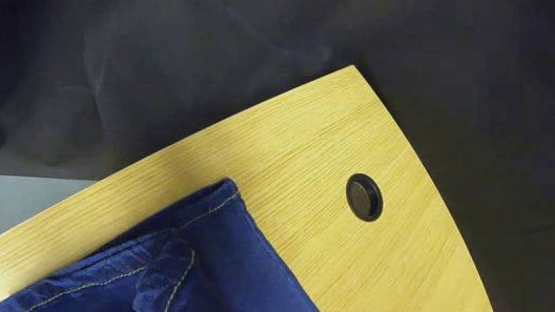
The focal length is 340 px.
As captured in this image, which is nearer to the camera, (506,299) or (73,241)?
(73,241)

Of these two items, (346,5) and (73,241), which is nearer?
(73,241)

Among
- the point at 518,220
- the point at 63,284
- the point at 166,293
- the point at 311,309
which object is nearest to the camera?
the point at 63,284

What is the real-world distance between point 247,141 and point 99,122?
0.503 metres

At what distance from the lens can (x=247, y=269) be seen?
270 mm

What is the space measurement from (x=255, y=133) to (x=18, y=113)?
619 mm

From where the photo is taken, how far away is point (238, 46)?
53.4 centimetres

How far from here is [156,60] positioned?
0.556 meters

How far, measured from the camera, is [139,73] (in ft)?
1.886

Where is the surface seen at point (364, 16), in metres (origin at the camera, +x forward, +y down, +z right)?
(0.431, -0.226, 0.127)

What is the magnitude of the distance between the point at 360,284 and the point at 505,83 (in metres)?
0.328

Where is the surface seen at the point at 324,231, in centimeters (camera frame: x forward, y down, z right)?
(34.1, 8.9, 5.0)

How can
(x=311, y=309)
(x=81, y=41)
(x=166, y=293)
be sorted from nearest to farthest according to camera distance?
(x=166, y=293), (x=311, y=309), (x=81, y=41)

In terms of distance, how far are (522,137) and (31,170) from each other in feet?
3.702

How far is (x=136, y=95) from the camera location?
2.015 ft

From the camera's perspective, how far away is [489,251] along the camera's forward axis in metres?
0.465

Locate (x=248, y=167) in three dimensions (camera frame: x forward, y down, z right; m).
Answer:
(0.324, 0.013, -0.028)

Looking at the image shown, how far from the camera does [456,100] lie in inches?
16.08

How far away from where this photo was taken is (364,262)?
354 mm

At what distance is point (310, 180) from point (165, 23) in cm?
38.2

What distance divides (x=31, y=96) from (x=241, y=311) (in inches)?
25.91

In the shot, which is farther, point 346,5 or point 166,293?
point 346,5

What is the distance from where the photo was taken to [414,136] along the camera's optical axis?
19.32 inches
